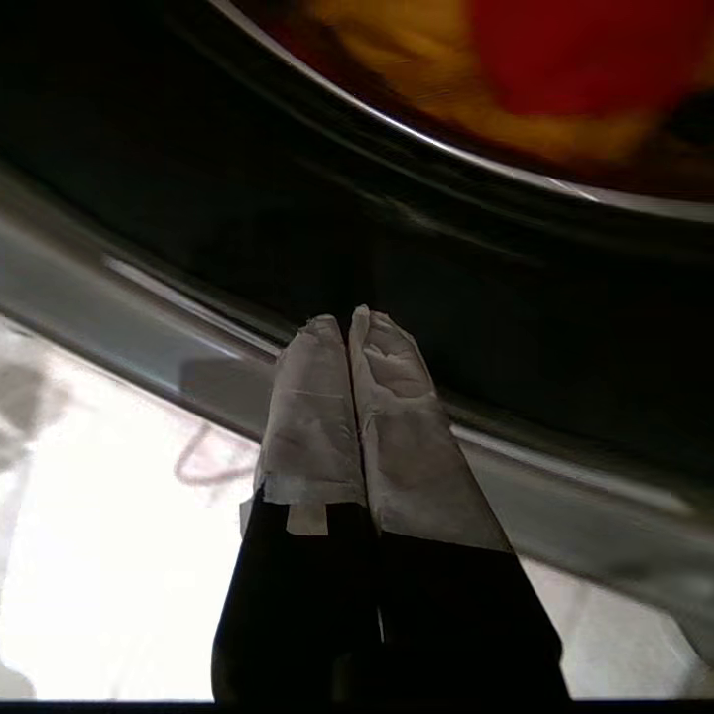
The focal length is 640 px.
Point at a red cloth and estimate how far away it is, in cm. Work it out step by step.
Position in the image: (579, 56)
Edge pixels: (480, 57), (702, 57)
Span in the image = 702 - 480 = 222 px
True span ~ 9.2 cm
Distance from the camera = focal length * true span / span in the image = 640 * 9.2 / 222 = 26.5 cm
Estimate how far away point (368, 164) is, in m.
0.246
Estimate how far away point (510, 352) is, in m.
0.222
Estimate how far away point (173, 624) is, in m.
0.553
